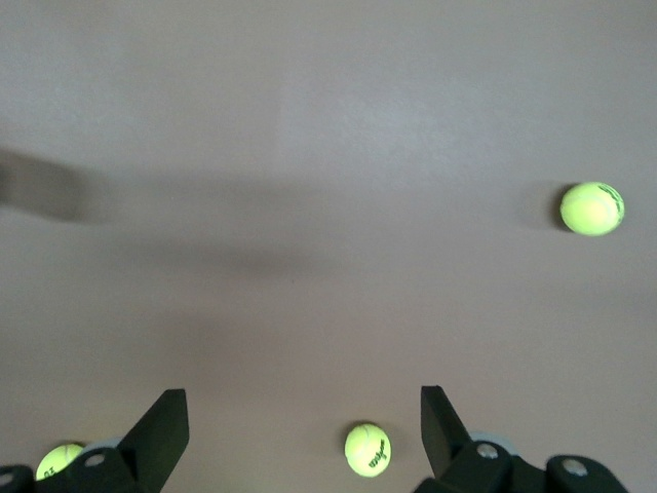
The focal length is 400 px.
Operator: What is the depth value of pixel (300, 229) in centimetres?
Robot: about 54.0 cm
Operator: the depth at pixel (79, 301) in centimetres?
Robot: about 56.8 cm
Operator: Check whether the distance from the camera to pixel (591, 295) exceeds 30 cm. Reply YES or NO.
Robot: YES
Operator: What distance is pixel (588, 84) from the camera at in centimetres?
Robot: about 49.4 cm
